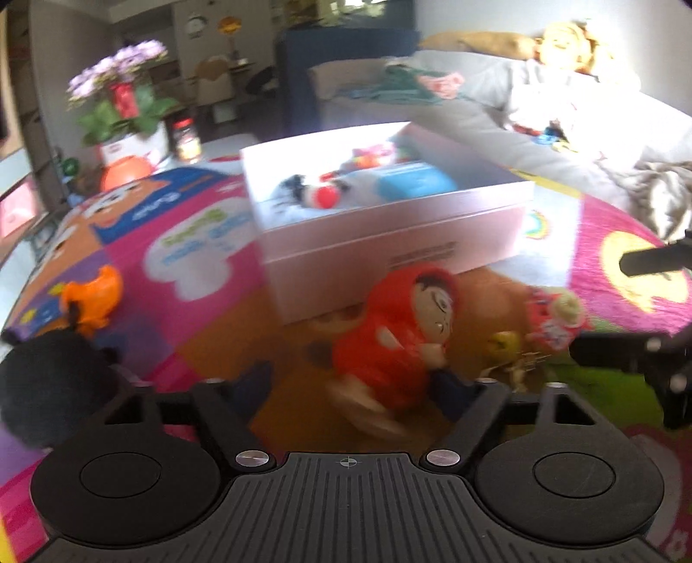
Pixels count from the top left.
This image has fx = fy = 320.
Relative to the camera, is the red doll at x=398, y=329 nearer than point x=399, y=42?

Yes.

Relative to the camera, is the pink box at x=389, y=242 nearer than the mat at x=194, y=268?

Yes.

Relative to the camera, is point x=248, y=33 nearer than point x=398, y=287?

No.

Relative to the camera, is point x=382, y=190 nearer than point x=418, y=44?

Yes.

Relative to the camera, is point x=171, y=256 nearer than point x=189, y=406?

No.

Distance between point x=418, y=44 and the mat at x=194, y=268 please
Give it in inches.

~82.2 inches.

